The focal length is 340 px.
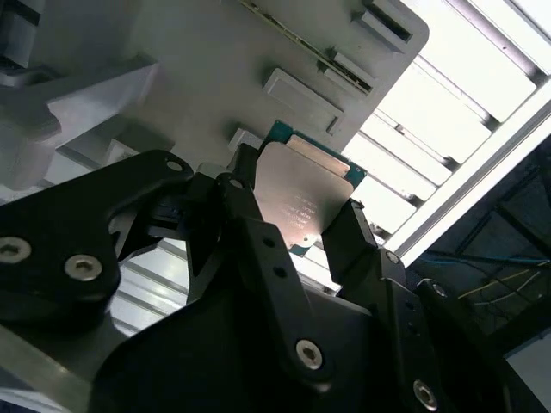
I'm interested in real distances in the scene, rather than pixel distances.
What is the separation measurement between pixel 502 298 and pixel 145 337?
1.67 metres

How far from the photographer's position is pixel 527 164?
1106 millimetres

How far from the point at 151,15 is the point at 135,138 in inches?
3.12

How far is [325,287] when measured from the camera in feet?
1.08

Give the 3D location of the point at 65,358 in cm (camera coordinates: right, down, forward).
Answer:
(-3.4, 2.5, 5.5)

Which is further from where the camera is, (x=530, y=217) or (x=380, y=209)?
(x=530, y=217)

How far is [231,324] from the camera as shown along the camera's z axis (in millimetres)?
70

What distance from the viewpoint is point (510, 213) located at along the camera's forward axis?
1.17m

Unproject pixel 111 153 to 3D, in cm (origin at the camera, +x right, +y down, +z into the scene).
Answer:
(-10.4, -3.3, 21.6)

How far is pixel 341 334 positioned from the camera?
0.259 ft

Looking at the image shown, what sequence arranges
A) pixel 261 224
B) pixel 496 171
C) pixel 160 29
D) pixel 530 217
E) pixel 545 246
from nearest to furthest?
pixel 261 224, pixel 160 29, pixel 496 171, pixel 545 246, pixel 530 217

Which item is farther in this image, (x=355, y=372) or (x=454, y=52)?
(x=454, y=52)

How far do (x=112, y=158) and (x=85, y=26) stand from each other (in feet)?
0.28

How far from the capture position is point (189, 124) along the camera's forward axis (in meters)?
0.24

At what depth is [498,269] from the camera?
1.30 meters

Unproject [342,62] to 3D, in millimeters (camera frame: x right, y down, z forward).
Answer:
(40, -85, 202)

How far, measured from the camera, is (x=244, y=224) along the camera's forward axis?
87 millimetres

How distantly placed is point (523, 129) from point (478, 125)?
0.110ft

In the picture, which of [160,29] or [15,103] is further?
[160,29]

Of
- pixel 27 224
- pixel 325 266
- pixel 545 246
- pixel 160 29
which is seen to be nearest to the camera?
pixel 27 224

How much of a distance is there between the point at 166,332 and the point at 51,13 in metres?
0.24

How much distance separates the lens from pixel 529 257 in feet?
4.21

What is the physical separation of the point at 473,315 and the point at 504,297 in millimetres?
142
